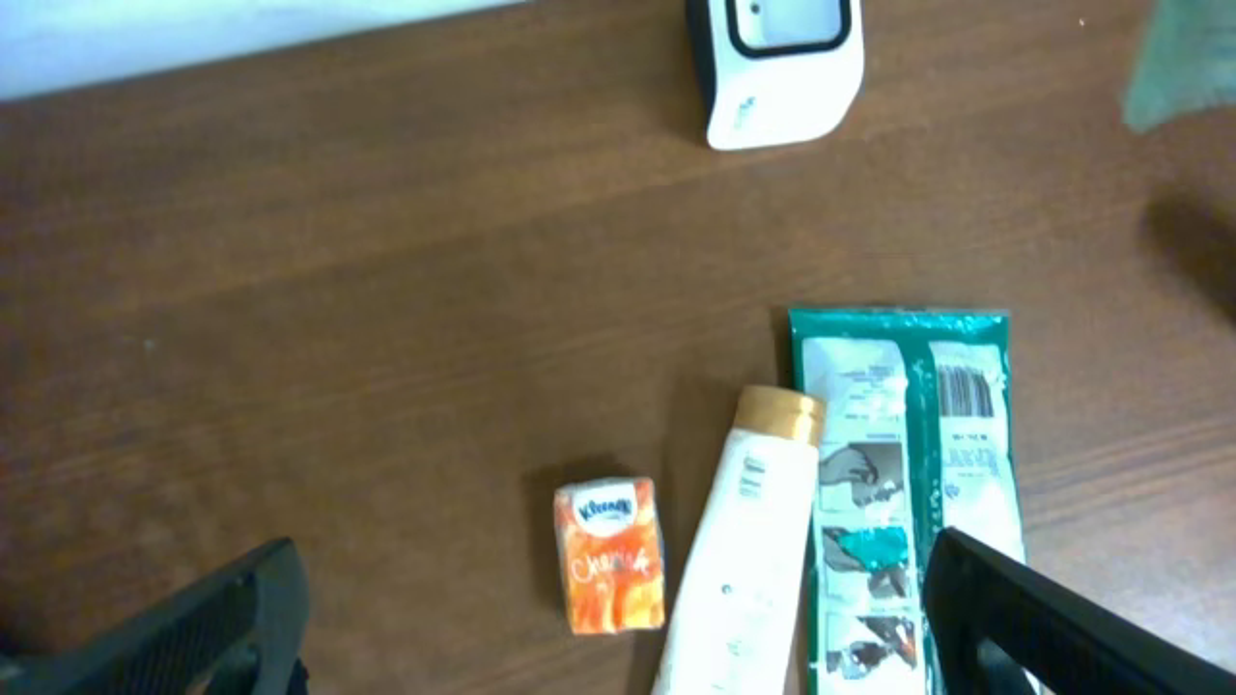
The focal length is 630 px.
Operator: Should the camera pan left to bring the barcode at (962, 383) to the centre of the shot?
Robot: No
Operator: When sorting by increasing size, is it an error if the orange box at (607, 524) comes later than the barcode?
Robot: No
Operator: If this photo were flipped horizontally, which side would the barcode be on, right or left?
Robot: Left
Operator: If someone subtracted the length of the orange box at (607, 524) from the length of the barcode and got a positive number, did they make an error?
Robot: Yes
